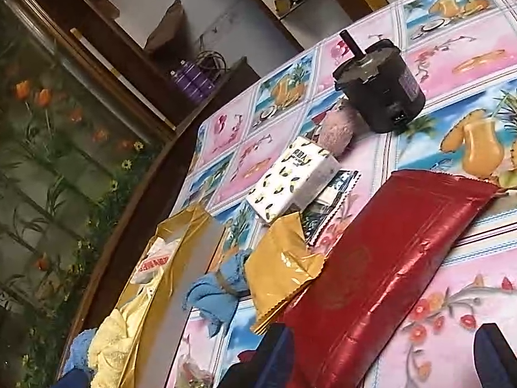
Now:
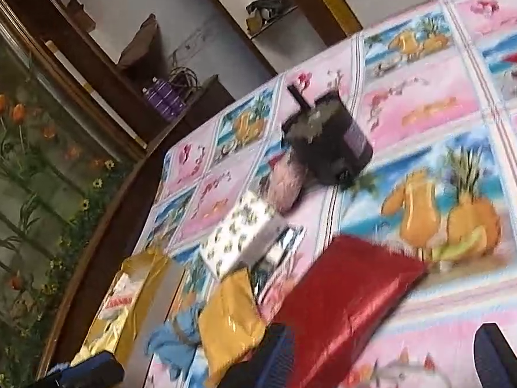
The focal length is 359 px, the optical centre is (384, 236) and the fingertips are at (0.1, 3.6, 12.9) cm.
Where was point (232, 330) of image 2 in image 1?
[286, 266]
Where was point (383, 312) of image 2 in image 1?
[457, 233]
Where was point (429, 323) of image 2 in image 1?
[504, 245]
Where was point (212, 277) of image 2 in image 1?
[259, 224]
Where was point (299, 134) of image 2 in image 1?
[353, 77]
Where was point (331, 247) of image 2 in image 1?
[392, 181]
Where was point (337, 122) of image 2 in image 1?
[391, 67]
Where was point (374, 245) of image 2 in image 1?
[439, 173]
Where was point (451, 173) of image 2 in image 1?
[510, 112]
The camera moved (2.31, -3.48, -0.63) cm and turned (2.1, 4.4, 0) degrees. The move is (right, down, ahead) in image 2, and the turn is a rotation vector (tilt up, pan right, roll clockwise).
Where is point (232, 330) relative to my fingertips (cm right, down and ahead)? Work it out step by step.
Same point in image 1: (286, 266)
Lens distortion: too large to triangulate
Depth ≈ 21.5 cm
Right of the camera ≈ -10.0 cm
Down from the camera ≈ 6.2 cm
Offset = (right, down, depth) - fingertips = (-10.0, 6.2, 21.5) - (0.1, 3.6, 12.9) = (-10.1, 2.6, 8.6) cm
Between the fingers? no
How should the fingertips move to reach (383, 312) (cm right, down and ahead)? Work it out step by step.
Same point in image 1: (457, 233)
Lens distortion: small
Without the rotation = (457, 233) rotated by (-2.1, -4.4, 0) degrees = (429, 246)
Disparity in y = 246 - 312 = -66 px
Pixels from centre = 246 - 236 = 10 px
Depth = (focal length × move down - pixels from centre × move ahead) / disparity = (359 × (-3.48) - 10 × (-0.63)) / (-66) = (-1249.32 - (-6.3)) / (-66) = -1243.02 / (-66) = 18.8 cm
Right of the camera = (x - centre x) × depth / focal length = (383 - 384) × 18.8 / 359 = -0.1 cm
Down from the camera = (y - centre y) × depth / focal length = (312 - 236) × 18.8 / 359 = 4.0 cm
Offset = (right, down, depth) - fingertips = (-0.1, 4.0, 18.8) - (0.1, 3.6, 12.9) = (-0.2, 0.4, 5.9) cm
Between the fingers? no
